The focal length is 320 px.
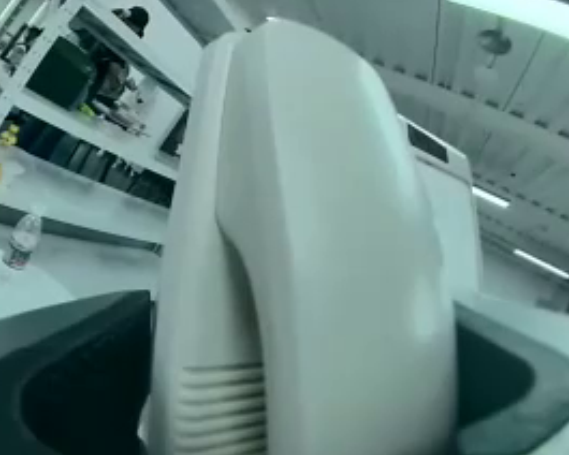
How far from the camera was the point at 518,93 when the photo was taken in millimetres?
2167

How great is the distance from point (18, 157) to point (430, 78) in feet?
10.754

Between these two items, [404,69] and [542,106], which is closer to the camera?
[542,106]

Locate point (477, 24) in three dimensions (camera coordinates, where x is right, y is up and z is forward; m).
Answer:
(1.376, 1.318, 1.741)

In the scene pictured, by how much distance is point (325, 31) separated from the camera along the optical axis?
2882mm

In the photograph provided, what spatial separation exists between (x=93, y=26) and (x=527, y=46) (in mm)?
2701

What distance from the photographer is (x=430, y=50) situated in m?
2.314

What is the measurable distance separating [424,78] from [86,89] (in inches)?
114.04

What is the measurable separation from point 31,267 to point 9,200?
0.433 m

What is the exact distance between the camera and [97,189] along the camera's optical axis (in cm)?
185.8

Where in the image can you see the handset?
(299, 398)

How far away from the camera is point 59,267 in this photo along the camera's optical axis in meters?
1.682

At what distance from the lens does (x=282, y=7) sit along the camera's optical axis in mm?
2361

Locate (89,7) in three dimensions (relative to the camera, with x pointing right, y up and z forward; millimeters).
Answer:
(-692, 717, 834)

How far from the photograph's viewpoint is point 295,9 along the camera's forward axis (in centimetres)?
240.2

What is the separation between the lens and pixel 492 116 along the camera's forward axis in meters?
2.564
